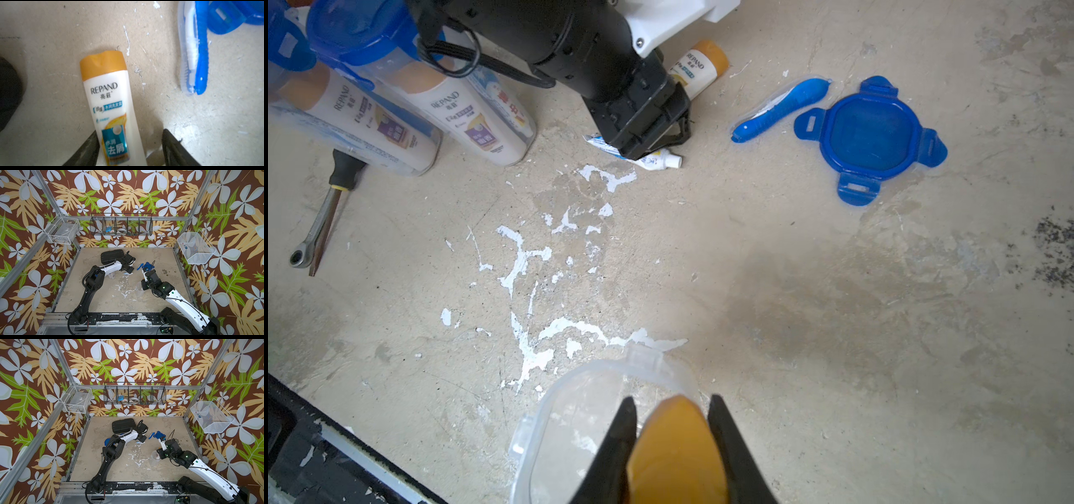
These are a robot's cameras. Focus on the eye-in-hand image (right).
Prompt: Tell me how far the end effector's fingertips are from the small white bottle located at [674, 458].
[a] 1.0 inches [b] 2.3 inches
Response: [a]

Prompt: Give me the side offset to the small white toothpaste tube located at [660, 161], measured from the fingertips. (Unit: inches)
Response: 0.4 inches left

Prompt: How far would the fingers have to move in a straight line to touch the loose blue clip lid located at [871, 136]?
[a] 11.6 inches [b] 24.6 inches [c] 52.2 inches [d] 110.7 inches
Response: [a]

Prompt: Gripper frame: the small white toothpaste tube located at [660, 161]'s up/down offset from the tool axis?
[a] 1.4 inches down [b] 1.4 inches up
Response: [b]

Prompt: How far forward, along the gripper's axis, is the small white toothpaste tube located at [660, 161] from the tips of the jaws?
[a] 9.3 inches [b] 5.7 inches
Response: [a]

